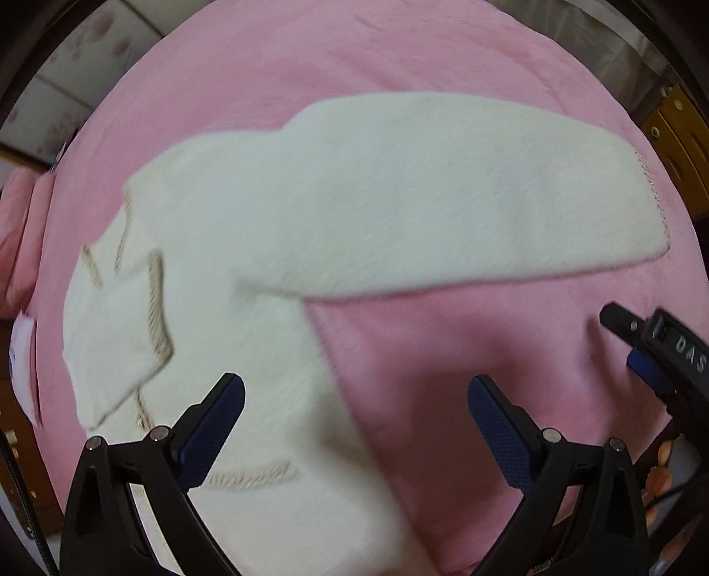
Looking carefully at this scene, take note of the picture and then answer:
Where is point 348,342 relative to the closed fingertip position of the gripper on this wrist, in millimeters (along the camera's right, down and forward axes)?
(-5, 2, 112)

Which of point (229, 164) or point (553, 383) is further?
point (229, 164)

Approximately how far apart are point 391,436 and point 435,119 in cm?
32.3

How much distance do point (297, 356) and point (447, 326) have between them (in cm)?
14.0

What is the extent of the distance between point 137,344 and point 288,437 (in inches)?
10.26

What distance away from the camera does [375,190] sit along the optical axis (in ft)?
0.813

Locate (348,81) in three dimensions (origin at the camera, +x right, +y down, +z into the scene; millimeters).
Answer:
(-7, -288, 274)

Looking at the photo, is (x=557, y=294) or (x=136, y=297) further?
(x=136, y=297)

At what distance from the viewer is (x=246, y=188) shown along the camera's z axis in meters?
0.279

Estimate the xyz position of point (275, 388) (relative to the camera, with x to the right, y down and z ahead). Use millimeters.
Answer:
(-77, 85, 253)

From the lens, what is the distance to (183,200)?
300 mm

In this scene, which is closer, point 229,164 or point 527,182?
point 527,182

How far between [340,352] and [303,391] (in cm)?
5.3

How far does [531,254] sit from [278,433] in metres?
0.298

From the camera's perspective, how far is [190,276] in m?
0.282

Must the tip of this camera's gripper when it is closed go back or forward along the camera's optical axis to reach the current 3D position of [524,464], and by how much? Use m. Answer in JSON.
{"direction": "back", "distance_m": 0.073}

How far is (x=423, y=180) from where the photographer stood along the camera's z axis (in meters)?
0.239

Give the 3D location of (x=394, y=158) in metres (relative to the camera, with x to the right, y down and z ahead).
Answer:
(0.040, -0.143, 0.247)

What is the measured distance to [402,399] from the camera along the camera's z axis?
0.745 feet

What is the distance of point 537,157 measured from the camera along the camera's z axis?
20.7 cm

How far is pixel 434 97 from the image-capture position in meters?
0.242

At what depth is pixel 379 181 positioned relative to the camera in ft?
0.813

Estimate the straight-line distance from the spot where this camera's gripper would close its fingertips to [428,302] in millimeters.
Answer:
123

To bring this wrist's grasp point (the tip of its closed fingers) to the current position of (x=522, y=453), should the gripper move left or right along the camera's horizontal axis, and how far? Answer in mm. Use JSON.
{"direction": "right", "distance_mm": 51}

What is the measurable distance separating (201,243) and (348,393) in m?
0.235
